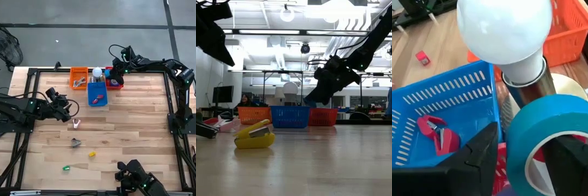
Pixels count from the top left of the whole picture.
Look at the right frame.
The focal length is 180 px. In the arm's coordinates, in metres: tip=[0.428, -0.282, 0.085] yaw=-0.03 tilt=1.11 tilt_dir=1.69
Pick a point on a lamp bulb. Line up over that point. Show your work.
Lamp bulb: pixel (504, 27)
Going straight down, the gripper lands at: (521, 128)
Offset right in the picture ~ 0.003 m
Offset up in the picture ~ 0.032 m
Picture right, in the arm's axes = (cos(yaw), sin(yaw)) = (cos(-0.03), sin(-0.03)) = (1.000, -0.030)
Picture up, in the arm's axes = (-sin(yaw), cos(yaw)) = (0.030, 1.000)
Move = offset right * picture right + offset up * picture up = 0.003 * (1.000, -0.030) + 0.032 * (0.030, 1.000) = (0.004, 0.032) m
Target = tip + move = (0.428, -0.282) + (0.004, 0.032) = (0.432, -0.250) m
Distance to move = sqrt(0.004**2 + 0.032**2) = 0.032 m
Lined up to begin with (within 0.02 m)? 0.032 >= 0.02, so no
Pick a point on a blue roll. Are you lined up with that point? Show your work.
Blue roll: pixel (566, 131)
Going straight down, the gripper lands at: (521, 128)
Offset right in the picture ~ 0.023 m
Offset up in the picture ~ -0.016 m
Picture right, in the arm's axes = (cos(yaw), sin(yaw)) = (cos(-0.03), sin(-0.03)) = (1.000, -0.030)
Picture up, in the arm's axes = (-sin(yaw), cos(yaw)) = (0.030, 1.000)
Move = offset right * picture right + offset up * picture up = 0.023 * (1.000, -0.030) + (-0.016) * (0.030, 1.000) = (0.023, -0.017) m
Target = tip + move = (0.428, -0.282) + (0.023, -0.017) = (0.451, -0.299) m
Distance to move = sqrt(0.023**2 + (-0.017)**2) = 0.029 m
Lined up (within 0.02 m)? 0.029 >= 0.02, so no
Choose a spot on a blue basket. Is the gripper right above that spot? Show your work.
Blue basket: pixel (409, 130)
Going straight down, the gripper lands at: (521, 128)
Offset right in the picture ~ -0.169 m
Offset up in the picture ~ 0.068 m
Picture right, in the arm's axes = (cos(yaw), sin(yaw)) = (cos(-0.03), sin(-0.03)) = (1.000, -0.030)
Picture up, in the arm's axes = (-sin(yaw), cos(yaw)) = (0.030, 1.000)
Move = offset right * picture right + offset up * picture up = -0.169 * (1.000, -0.030) + 0.068 * (0.030, 1.000) = (-0.167, 0.073) m
Target = tip + move = (0.428, -0.282) + (-0.167, 0.073) = (0.261, -0.209) m
Distance to move = sqrt((-0.167)**2 + 0.073**2) = 0.182 m
Lined up (within 0.02 m)? 0.182 >= 0.02, so no
